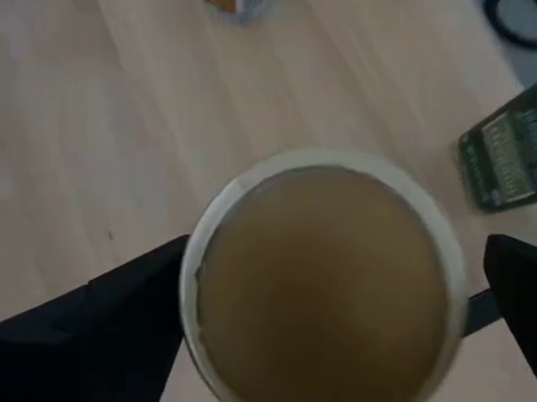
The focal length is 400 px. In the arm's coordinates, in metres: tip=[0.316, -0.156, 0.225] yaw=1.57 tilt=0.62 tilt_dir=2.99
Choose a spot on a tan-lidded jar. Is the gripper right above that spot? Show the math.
Tan-lidded jar: at (327, 282)
Where the gripper would land: (343, 252)
Error right in the image ~ -0.009 m
Error up in the image ~ -0.009 m
Image right, in the arm's axes = (cos(yaw), sin(yaw)) = (cos(1.57), sin(1.57)) = (0.001, 1.000)
Image up, in the arm's axes = (-sin(yaw), cos(yaw)) = (-1.000, 0.001)
Move = error right * image right + error up * image up = -0.009 * (0.001, 1.000) + (-0.009) * (-1.000, 0.001) = (0.009, -0.009) m
Goal = tip + move = (0.316, -0.156) + (0.009, -0.009) = (0.325, -0.165) m
Distance to move = sqrt(0.009**2 + (-0.009)**2) = 0.013 m
Lined up (within 0.02 m)? 0.013 < 0.02, so yes
